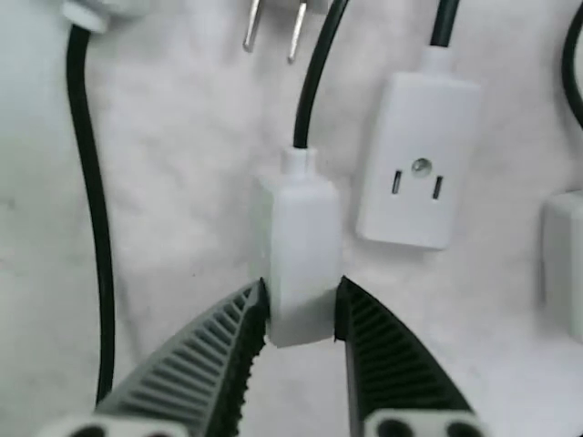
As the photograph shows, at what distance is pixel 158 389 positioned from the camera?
3.22 inches

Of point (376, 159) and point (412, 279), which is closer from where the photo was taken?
point (376, 159)

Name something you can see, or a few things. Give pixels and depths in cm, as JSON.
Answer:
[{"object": "flat grounded outlet", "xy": [415, 173], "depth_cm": 11.5}, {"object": "smooth white boxy socket", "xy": [299, 227], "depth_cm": 10.7}]

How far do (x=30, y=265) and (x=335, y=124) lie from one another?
0.411ft

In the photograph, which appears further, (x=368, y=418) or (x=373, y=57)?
(x=373, y=57)

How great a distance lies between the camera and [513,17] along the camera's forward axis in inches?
4.69

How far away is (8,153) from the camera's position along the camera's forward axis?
139mm

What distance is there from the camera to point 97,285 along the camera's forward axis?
15.9 cm

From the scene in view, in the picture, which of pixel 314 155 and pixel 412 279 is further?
pixel 412 279

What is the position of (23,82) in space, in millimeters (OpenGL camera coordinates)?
(-85, 43, -130)

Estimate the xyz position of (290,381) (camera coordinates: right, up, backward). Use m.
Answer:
(-0.001, -0.069, -0.176)

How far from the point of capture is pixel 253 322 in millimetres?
106

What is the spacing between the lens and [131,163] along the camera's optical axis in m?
0.139

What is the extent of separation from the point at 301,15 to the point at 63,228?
110 millimetres

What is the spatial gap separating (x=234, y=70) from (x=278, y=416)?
146 mm

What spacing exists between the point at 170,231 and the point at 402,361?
93 mm

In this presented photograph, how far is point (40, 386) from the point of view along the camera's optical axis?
180 millimetres

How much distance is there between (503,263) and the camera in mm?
150
